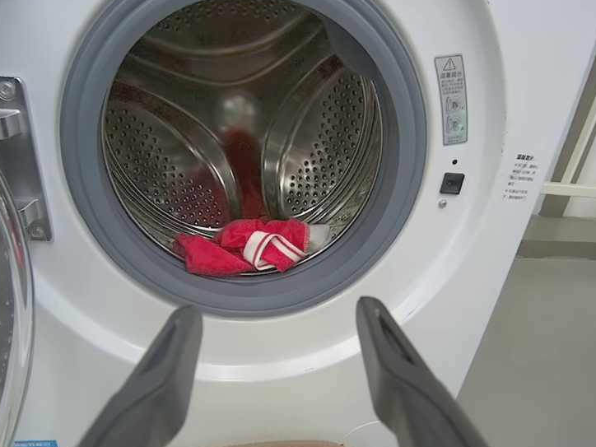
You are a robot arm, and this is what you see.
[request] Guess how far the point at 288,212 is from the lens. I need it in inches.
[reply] I'd say 28.0 inches.
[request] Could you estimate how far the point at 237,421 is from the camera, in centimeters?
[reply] Estimated at 45.9 centimeters.
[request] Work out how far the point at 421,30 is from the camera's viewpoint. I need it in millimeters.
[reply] It's roughly 331 millimeters from the lens.
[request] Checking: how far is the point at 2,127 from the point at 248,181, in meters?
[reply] Somewhere around 0.437 meters.
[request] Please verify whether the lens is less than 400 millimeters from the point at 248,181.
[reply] no
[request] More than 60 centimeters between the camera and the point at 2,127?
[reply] no
